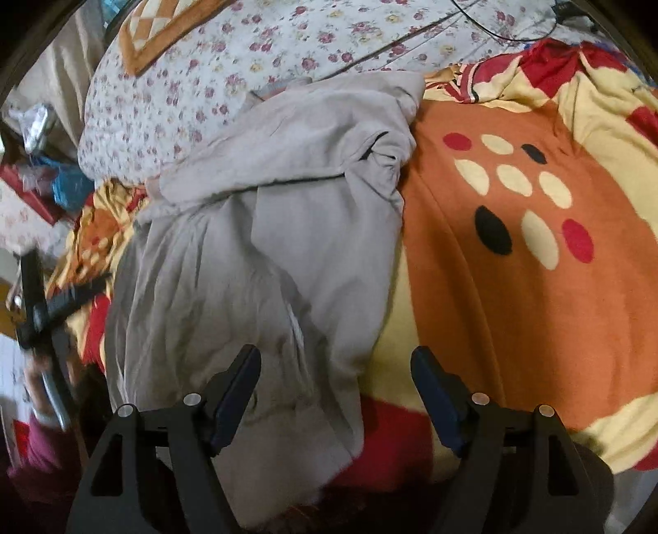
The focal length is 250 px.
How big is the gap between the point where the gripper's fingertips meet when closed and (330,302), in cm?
2.9

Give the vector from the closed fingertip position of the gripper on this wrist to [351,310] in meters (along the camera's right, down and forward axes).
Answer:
(0.008, -0.020, 0.010)

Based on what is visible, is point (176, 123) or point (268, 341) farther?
point (176, 123)

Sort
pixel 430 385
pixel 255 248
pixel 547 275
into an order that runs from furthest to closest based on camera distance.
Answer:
pixel 255 248, pixel 547 275, pixel 430 385

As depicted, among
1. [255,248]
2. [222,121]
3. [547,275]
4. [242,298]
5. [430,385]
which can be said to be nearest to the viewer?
[430,385]

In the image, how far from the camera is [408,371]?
0.125m

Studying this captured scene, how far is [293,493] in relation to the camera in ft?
0.331

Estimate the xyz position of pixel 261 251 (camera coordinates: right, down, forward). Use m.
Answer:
(-0.053, -0.022, 0.179)

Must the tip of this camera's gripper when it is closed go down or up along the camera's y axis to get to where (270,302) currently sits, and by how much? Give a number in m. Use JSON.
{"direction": "up", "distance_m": 0.024}

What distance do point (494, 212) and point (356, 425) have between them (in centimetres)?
15.3

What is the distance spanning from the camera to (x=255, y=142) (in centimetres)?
21.7

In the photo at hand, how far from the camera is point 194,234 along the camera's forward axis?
0.204 meters

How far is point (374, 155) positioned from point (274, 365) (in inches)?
6.00

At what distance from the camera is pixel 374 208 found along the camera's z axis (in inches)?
6.16

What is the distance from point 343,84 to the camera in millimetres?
207

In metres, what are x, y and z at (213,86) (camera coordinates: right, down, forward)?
(-0.240, -0.390, 0.351)

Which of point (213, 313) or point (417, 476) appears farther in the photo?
point (213, 313)

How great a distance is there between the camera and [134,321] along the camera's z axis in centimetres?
18.1

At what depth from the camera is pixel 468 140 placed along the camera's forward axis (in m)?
0.179

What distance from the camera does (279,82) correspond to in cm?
33.3

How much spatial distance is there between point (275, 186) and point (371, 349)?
15.5 cm

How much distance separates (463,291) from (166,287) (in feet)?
0.718

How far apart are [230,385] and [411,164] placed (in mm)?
189

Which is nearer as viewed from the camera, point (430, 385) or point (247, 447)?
point (430, 385)

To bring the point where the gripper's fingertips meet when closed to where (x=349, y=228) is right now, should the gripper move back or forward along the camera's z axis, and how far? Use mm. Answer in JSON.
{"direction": "forward", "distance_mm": 31}

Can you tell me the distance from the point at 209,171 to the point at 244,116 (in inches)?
4.62

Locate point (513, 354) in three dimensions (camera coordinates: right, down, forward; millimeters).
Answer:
(93, 38, 102)
